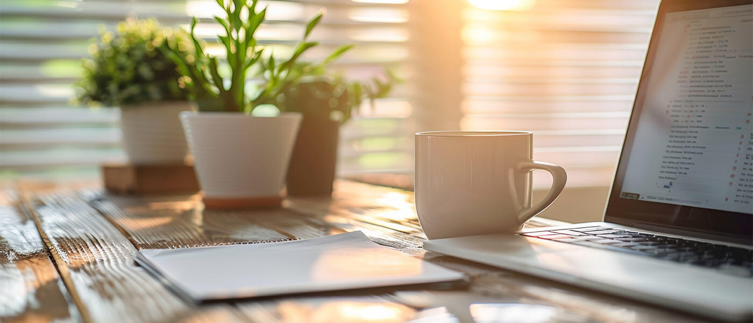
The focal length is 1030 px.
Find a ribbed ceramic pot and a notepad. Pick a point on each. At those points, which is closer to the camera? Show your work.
Ribbed ceramic pot: at (241, 156), depth: about 104.5 cm
Notepad: at (288, 267), depth: about 67.9 cm
Compare the depths: 67.9 < 104.5
Closer: notepad
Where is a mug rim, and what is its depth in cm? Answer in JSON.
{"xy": [474, 133], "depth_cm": 82.3}
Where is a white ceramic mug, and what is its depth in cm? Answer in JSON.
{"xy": [478, 182], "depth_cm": 76.0}
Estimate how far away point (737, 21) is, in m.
0.783
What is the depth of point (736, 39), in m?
0.780
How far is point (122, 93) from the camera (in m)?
1.237
